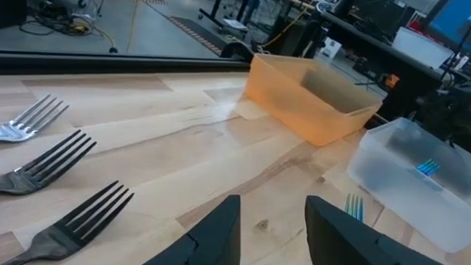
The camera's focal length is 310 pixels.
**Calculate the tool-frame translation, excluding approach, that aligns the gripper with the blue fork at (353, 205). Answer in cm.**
Aligning the claw with the blue fork at (353, 205) in the tool frame takes 12.2cm to the right and 13.2cm down.

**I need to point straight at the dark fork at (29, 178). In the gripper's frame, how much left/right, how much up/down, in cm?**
Aligning the claw with the dark fork at (29, 178) in the tool frame takes 16.6cm to the left and 3.5cm down.

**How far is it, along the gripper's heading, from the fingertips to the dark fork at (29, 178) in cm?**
The dark fork at (29, 178) lies ahead of the gripper tips, along the gripper axis, by 10.0cm.

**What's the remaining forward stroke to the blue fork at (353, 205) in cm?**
Only counting the approach direction, the blue fork at (353, 205) is forward of the fingertip plane by 23.8cm.

